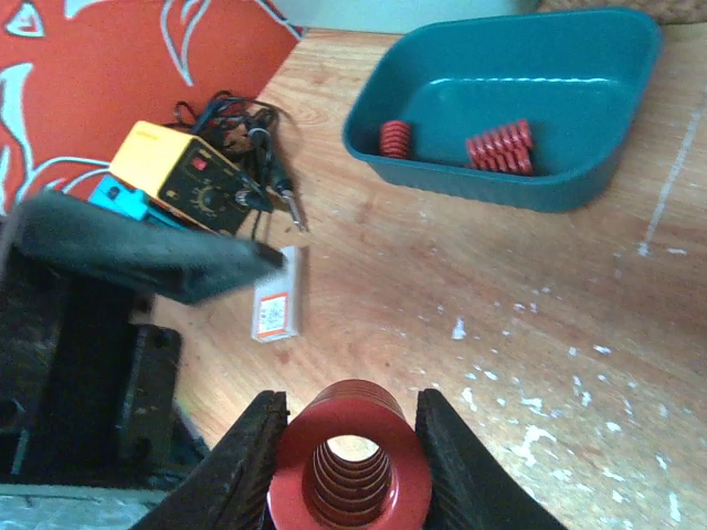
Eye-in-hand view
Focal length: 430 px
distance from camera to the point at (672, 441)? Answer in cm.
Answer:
The depth is 25.0cm.
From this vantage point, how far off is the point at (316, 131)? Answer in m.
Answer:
0.552m, roughly.
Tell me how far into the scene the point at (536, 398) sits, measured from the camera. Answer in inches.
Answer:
Close to 11.6in.
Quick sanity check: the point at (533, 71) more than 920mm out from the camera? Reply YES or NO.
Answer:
NO.
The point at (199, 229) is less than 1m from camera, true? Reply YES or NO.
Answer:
YES.
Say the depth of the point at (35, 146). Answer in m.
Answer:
I'd say 0.550m.
